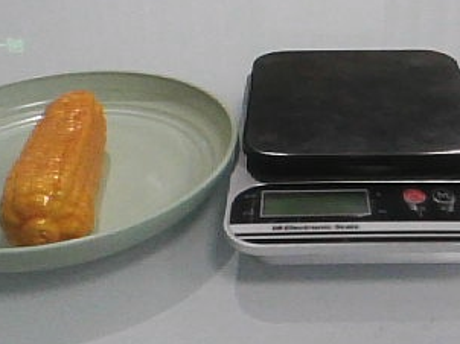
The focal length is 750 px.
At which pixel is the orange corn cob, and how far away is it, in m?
(54, 184), 0.351 m
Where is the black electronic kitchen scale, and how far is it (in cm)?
(357, 156), 39.7 cm
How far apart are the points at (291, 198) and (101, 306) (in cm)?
10.5
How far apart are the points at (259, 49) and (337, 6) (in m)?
0.131
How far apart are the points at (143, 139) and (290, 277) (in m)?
0.158
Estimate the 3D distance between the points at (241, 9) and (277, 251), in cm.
42.6
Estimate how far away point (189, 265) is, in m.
0.374
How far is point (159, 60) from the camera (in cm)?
61.9
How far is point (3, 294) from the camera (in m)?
0.355
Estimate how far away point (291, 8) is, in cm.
74.3
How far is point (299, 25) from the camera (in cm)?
69.6
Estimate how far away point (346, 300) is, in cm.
35.1
